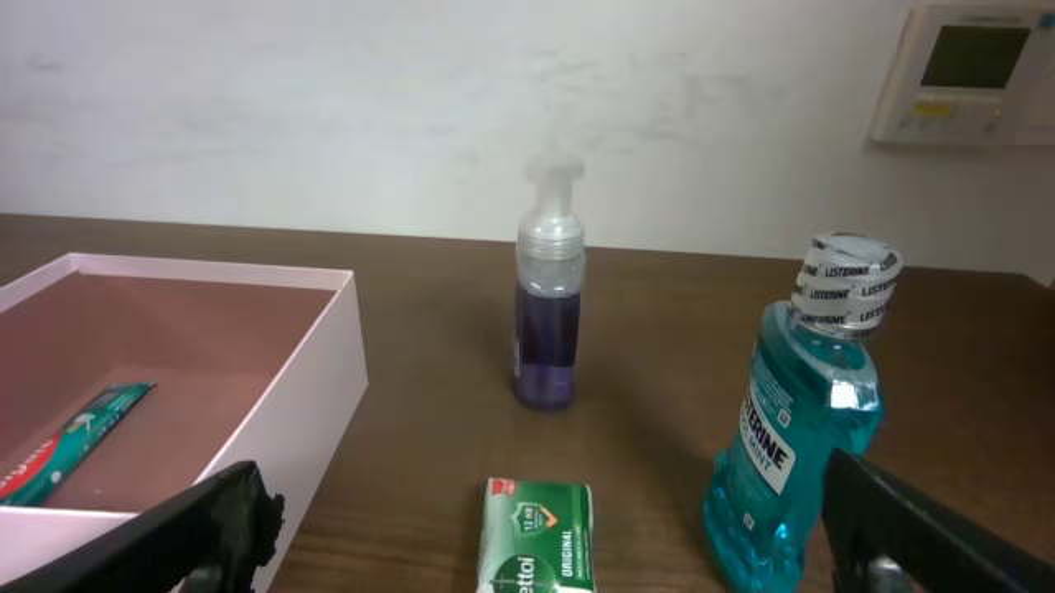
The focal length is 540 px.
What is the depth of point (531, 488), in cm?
27.3
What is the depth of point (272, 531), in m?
0.090
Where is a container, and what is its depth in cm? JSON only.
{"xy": [314, 379], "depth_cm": 28.9}
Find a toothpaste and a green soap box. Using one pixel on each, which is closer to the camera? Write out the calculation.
Toothpaste: at (75, 437), depth: about 31.4 cm
Green soap box: at (536, 536), depth: about 24.8 cm
Depths: 24.8 < 31.4
Answer: green soap box
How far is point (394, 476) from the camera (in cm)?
31.5
